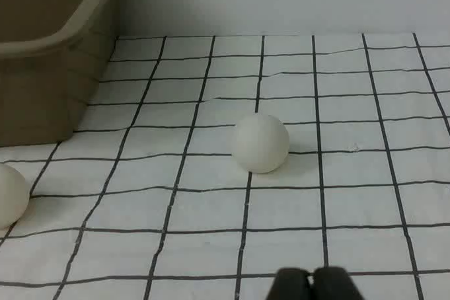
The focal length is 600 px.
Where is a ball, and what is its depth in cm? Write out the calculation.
Location: (260, 137)
Edges: (260, 113), (260, 172)
Span in pixels = 172 - 113 = 59 px
Physical span ~ 3.9 cm
Distance from the camera = focal length * physical span / span in pixels = 600 * 3.9 / 59 = 39.7 cm
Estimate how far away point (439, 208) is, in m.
0.364
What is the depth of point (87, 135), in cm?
45.5
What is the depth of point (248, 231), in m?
0.355
